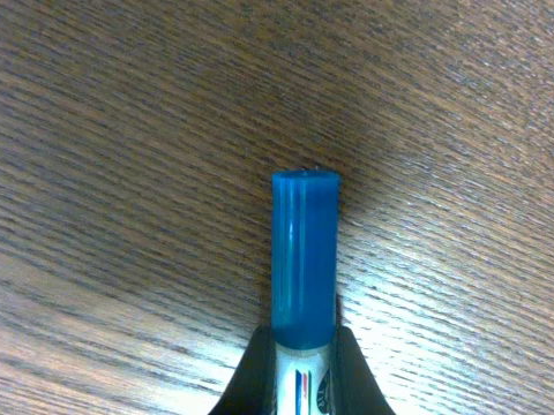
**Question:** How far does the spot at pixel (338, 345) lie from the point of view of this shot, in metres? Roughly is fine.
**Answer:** 0.08m

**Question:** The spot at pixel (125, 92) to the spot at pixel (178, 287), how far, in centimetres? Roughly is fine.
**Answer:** 5cm

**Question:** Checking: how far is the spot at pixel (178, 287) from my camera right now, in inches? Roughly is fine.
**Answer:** 4in

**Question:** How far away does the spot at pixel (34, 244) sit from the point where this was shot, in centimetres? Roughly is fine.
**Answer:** 9cm

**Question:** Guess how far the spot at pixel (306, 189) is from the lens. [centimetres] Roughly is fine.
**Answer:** 8cm

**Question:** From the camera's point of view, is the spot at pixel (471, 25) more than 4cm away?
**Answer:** yes

